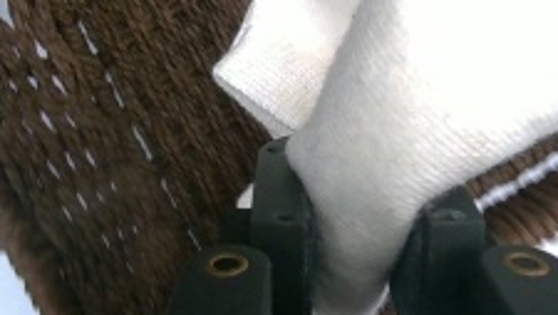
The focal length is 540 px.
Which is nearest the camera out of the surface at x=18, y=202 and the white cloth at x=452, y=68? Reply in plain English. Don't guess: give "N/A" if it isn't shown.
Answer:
The white cloth at x=452, y=68 is closer to the camera.
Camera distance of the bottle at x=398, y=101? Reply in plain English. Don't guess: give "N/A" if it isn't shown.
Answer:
N/A
